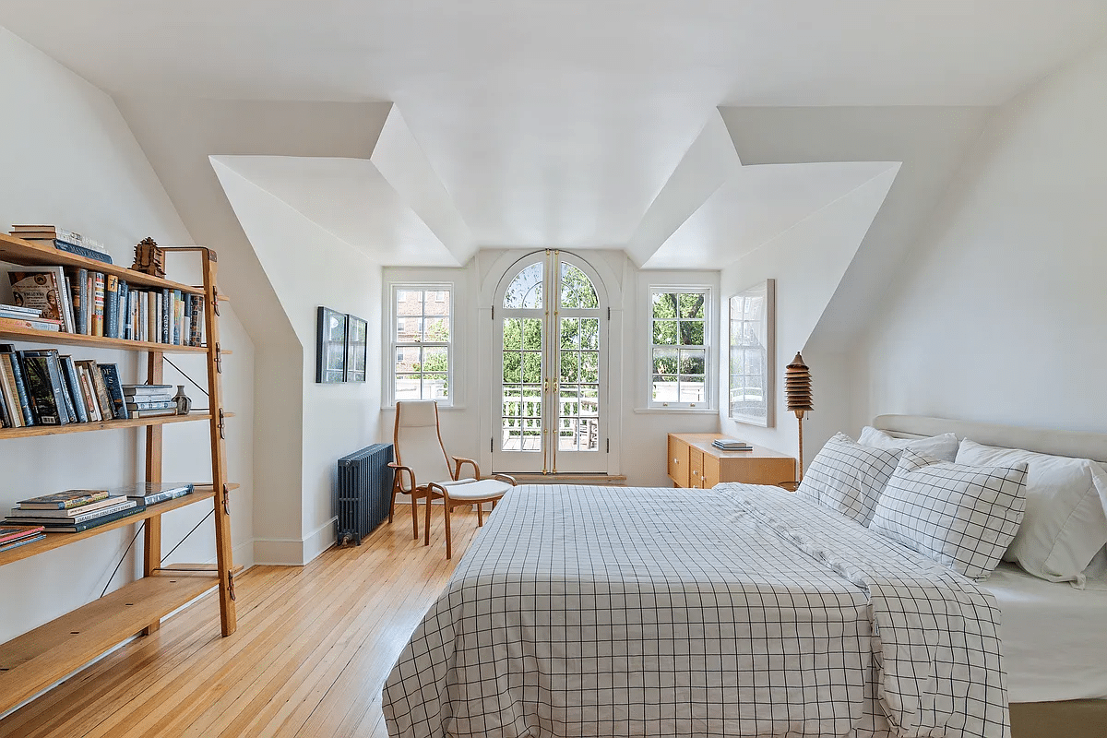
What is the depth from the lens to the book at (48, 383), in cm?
212.9
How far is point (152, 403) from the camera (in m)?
2.63
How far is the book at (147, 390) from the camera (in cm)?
262.6
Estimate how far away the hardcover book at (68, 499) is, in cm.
220.3
